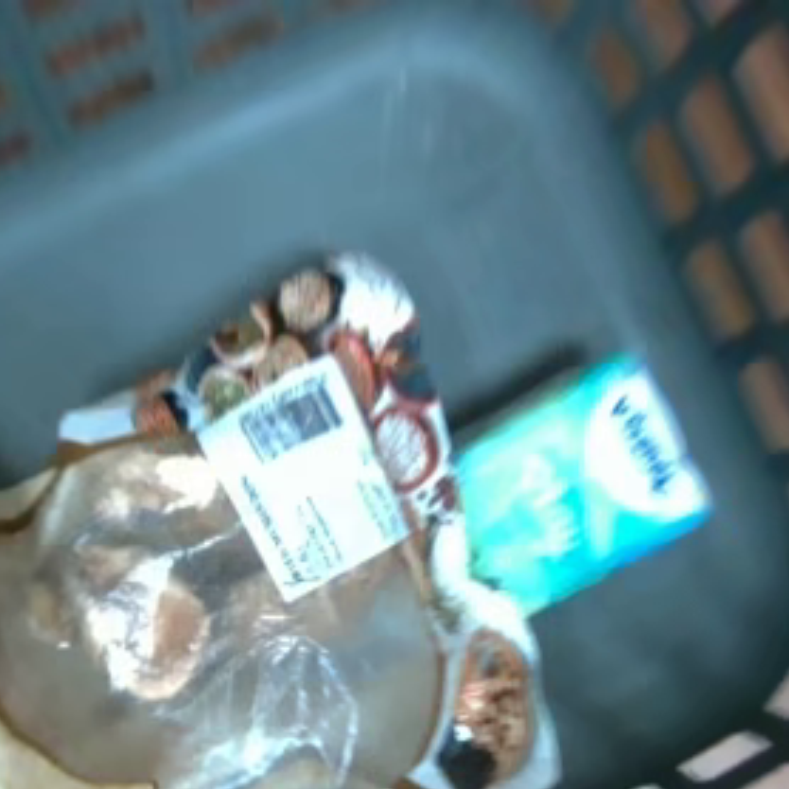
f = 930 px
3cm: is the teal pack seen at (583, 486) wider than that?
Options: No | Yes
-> Yes
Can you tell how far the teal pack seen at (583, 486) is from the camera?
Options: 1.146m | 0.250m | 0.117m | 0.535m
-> 0.250m
